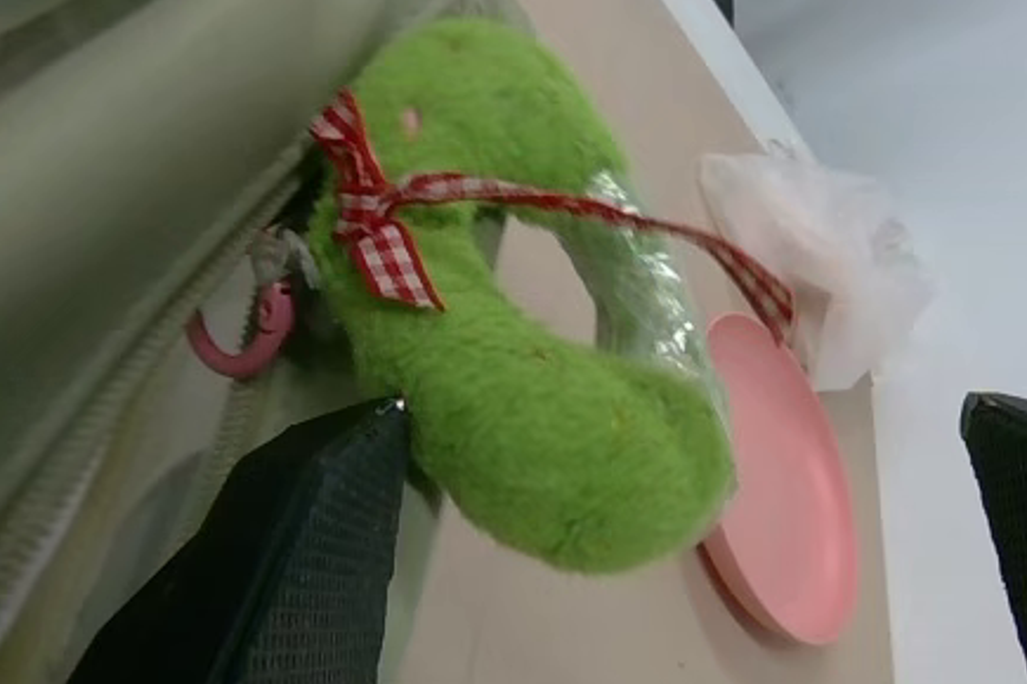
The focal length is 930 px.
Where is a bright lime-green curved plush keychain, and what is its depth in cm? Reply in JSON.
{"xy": [581, 454], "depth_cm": 10.4}
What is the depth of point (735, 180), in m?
0.65
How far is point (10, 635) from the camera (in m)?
0.09
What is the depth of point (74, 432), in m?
0.09
